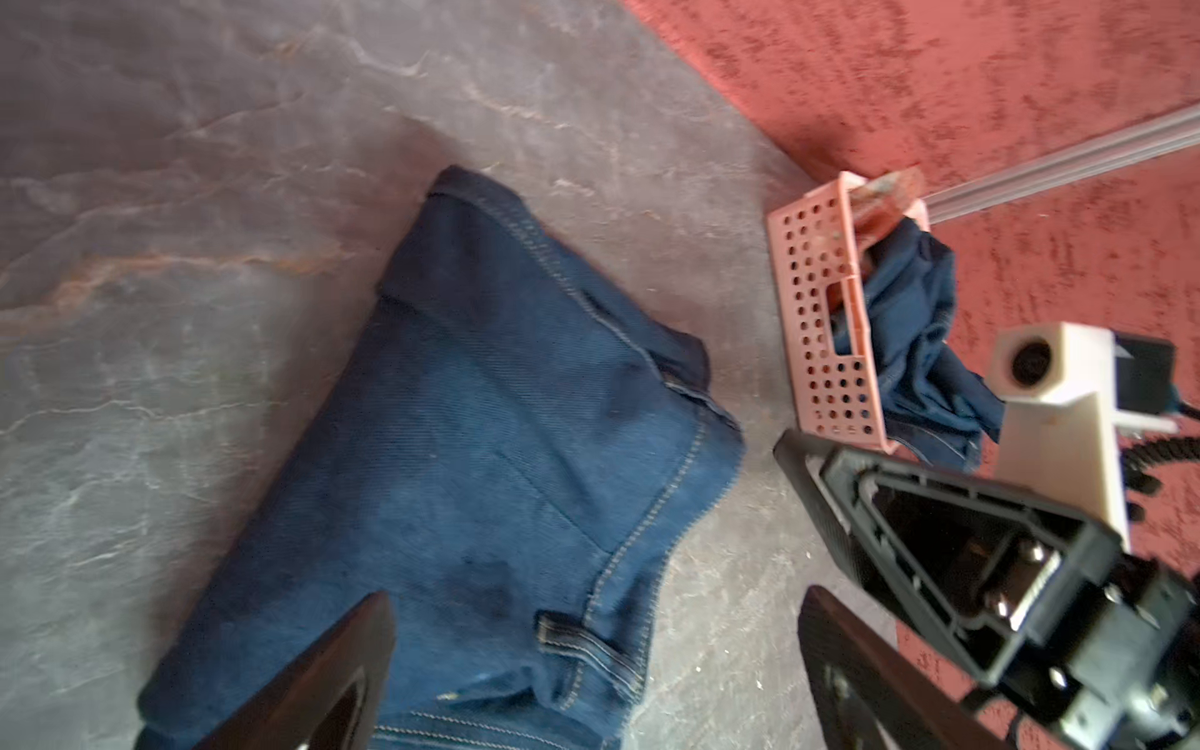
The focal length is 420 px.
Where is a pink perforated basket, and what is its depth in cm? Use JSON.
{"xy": [810, 227], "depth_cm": 42.2}
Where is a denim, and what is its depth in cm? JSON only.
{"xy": [519, 449], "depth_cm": 19.3}
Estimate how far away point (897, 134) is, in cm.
52.2
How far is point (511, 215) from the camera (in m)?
0.185
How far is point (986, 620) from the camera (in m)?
0.147
